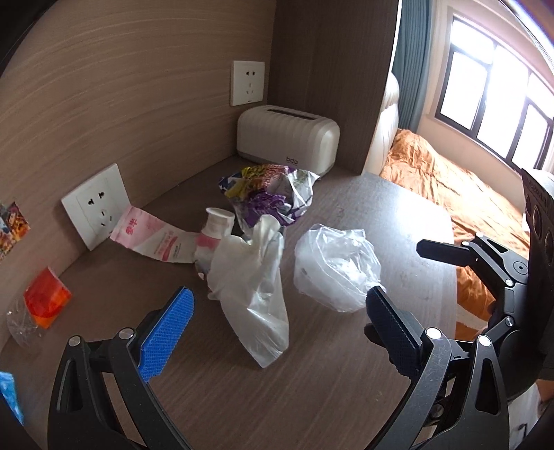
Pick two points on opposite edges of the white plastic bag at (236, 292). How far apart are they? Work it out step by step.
Real size ≈ 6.1 cm
Opposite edges: (208, 294), (282, 290)
Size in pixels = √((282 − 208)² + (294 − 290)²) = 74 px
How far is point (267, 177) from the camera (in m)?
0.214
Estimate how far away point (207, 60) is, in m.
0.224
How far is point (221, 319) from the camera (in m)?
0.171
